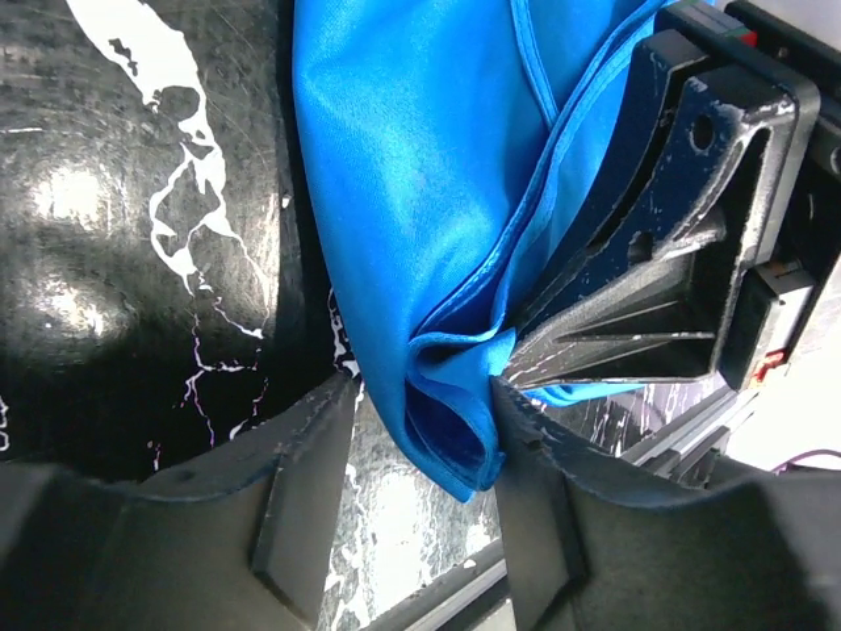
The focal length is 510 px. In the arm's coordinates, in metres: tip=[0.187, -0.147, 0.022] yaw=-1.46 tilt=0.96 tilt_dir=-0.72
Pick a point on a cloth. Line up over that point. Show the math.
Cloth: at (456, 118)
Spot straight below the gripper: (415, 386)
Offset right in the image ≈ 0.029 m
Offset up in the image ≈ 0.076 m
Image right, in the arm's axes = (cos(yaw), sin(yaw)) = (cos(-1.46), sin(-1.46)) = (0.111, -0.994)
Image up, in the arm's axes = (-sin(yaw), cos(yaw)) = (0.994, 0.111)
Move = offset right × image right + offset up × image up = 0.029 × (0.111, -0.994) + 0.076 × (0.994, 0.111) = (0.079, -0.020) m
New position = tip + move = (0.187, -0.147) + (0.079, -0.020) = (0.266, -0.167) m
Length of the move = √(0.079² + (-0.020)²) = 0.081 m
Already lined up (within 0.02 m)? 0.081 ≥ 0.02, so no
